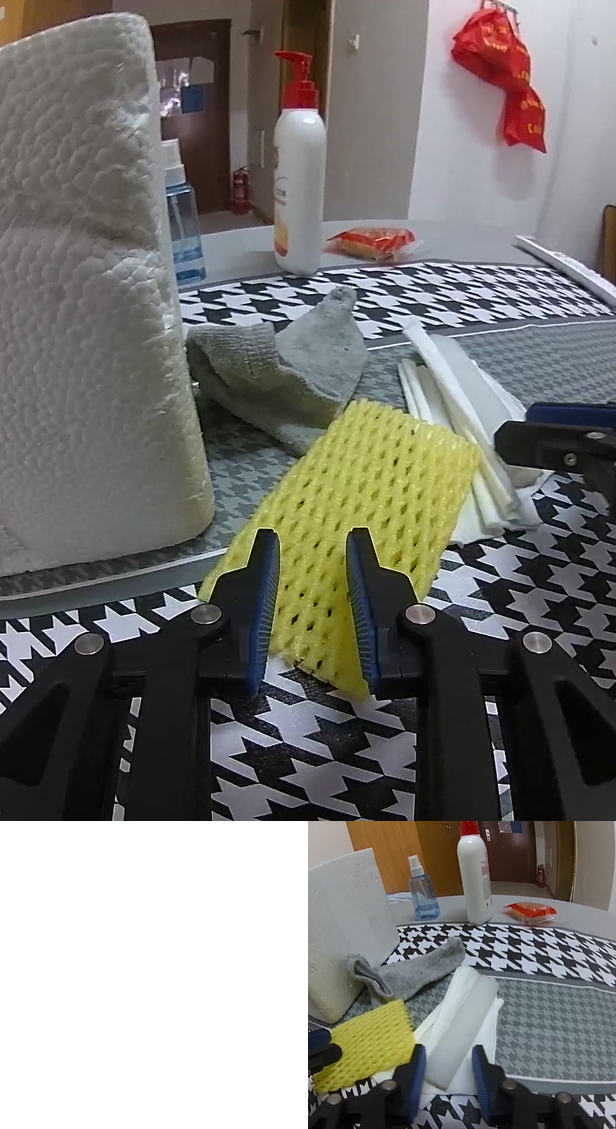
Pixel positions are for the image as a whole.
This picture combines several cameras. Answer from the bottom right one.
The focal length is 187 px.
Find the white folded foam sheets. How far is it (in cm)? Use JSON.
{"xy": [463, 1026], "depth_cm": 14.5}
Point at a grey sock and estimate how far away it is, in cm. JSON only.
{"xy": [412, 974], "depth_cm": 19.2}
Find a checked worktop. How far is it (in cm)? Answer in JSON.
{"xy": [569, 1014], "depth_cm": 14.6}
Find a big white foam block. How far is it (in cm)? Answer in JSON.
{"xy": [320, 941], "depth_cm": 14.5}
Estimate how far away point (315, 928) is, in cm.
13.5
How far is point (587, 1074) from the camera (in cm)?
10.7
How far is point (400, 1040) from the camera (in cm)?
14.4
